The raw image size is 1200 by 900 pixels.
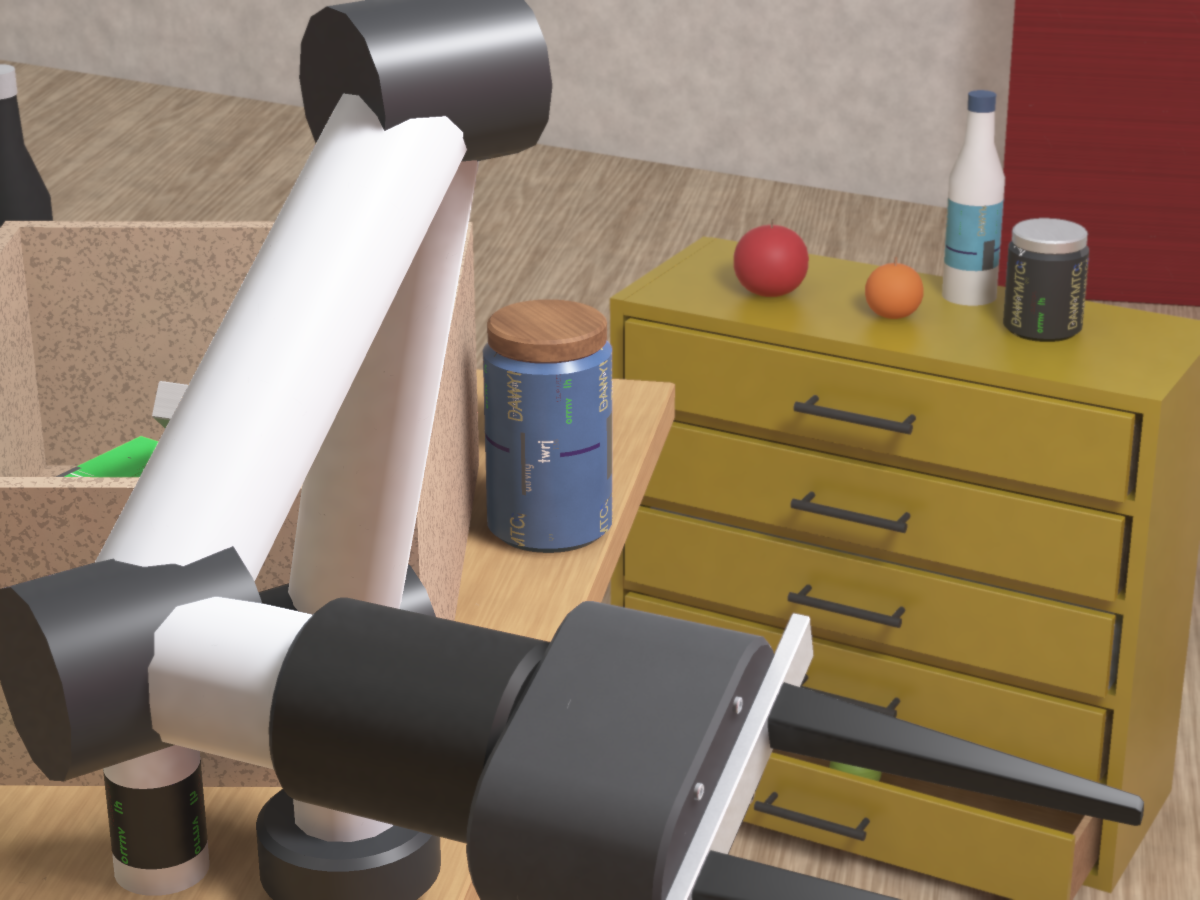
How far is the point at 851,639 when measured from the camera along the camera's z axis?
8.595 ft

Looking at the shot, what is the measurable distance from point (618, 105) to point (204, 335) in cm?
357.8

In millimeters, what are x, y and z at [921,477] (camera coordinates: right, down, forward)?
(342, 29, 2489)

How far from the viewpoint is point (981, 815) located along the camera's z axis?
8.259ft

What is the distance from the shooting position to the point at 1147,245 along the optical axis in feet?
13.748

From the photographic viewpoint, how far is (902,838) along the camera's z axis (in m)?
2.578

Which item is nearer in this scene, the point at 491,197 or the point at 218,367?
the point at 218,367

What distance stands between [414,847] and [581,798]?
437mm

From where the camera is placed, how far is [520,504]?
1.431 meters

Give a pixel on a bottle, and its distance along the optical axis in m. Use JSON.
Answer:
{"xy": [158, 821], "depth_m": 1.102}

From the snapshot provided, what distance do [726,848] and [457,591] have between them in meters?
0.701

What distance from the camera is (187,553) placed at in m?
0.773

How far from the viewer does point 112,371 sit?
1533 mm

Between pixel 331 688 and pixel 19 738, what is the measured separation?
0.527 metres

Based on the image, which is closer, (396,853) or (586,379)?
(396,853)

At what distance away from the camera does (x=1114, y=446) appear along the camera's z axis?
2.365 metres

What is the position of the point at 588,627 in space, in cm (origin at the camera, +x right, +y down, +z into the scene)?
(-0.4, 5.5, 72.4)

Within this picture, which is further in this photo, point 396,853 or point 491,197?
point 491,197
